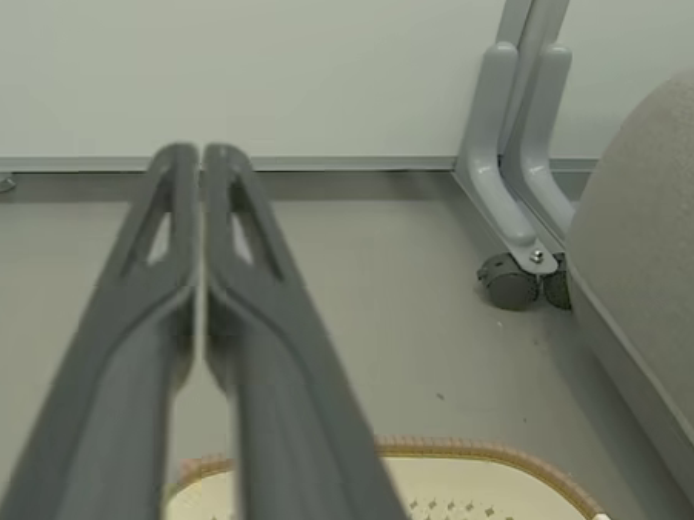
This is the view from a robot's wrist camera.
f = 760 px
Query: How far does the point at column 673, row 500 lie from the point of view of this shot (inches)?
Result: 29.4
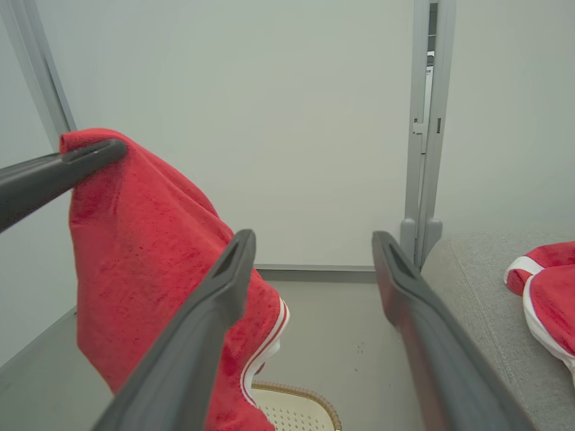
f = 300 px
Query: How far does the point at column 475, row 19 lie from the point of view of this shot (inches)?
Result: 22.8
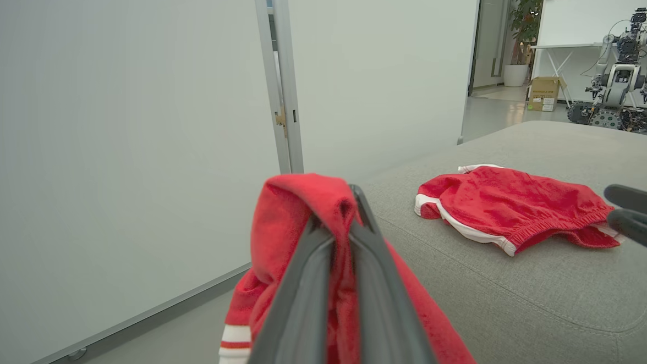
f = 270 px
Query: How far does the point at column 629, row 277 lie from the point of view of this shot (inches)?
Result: 12.4
